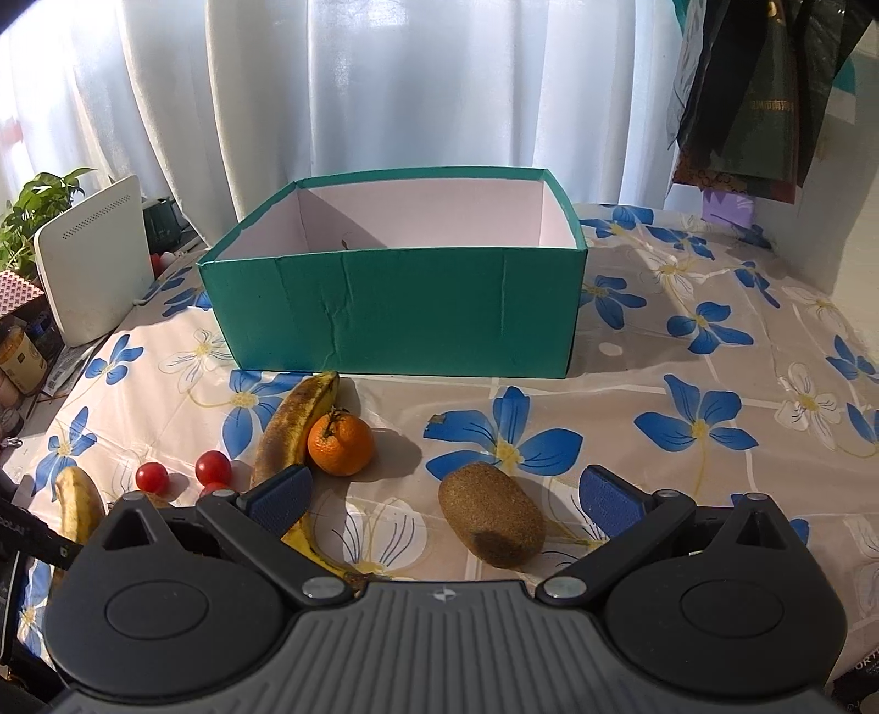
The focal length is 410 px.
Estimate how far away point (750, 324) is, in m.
0.345
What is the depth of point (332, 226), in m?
0.454
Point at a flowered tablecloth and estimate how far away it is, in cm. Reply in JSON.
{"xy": [687, 385], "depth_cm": 29.6}
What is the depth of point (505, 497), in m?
0.203
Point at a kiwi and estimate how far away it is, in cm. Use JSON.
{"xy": [492, 522], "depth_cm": 19.3}
